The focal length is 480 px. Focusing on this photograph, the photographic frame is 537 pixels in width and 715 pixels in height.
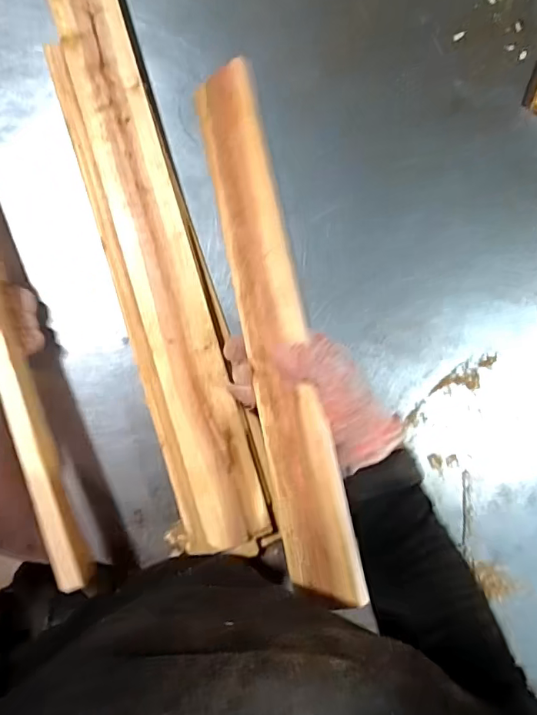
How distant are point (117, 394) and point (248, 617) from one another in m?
0.30

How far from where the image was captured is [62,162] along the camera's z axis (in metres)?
0.49

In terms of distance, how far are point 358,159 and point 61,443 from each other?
438 mm

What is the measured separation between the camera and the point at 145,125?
436 mm

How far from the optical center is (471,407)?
21.58 inches

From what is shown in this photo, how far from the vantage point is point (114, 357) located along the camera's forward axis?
0.49 metres

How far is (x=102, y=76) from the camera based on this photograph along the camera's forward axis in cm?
43.2

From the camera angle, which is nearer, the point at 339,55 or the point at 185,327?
the point at 185,327

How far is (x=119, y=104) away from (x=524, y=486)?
23.03 inches

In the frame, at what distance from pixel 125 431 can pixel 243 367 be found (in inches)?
5.97

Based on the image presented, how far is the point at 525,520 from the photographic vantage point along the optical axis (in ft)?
1.83

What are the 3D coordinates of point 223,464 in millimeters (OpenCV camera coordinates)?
(-41, 98, 448)

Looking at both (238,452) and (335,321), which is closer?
(238,452)

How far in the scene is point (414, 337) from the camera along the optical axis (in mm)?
538

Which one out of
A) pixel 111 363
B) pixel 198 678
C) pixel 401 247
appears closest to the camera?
pixel 198 678

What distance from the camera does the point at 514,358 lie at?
1.822ft

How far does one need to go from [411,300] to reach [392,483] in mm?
247

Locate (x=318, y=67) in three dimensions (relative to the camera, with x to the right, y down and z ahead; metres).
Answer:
(0.056, -0.325, 0.531)

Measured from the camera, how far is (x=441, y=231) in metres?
0.55

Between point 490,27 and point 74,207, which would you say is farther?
point 490,27

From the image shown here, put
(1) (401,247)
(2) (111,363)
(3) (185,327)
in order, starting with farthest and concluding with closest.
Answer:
(1) (401,247) > (2) (111,363) > (3) (185,327)

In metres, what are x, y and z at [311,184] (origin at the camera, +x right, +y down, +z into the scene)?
(0.047, -0.191, 0.527)

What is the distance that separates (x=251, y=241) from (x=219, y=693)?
0.34m
